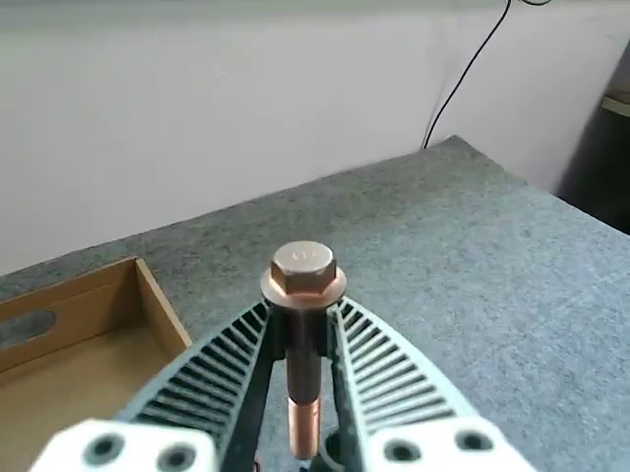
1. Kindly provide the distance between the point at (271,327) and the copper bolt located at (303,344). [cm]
0.9 cm
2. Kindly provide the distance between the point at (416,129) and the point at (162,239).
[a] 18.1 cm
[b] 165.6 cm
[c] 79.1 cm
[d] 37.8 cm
d
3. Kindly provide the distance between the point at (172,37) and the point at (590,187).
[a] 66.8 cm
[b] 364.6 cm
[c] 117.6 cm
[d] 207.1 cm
c
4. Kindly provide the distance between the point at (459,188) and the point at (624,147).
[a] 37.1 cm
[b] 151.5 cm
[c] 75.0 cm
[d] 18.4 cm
c
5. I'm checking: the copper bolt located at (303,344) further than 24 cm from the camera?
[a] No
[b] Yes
a
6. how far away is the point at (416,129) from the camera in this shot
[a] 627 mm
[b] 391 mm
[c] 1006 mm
a
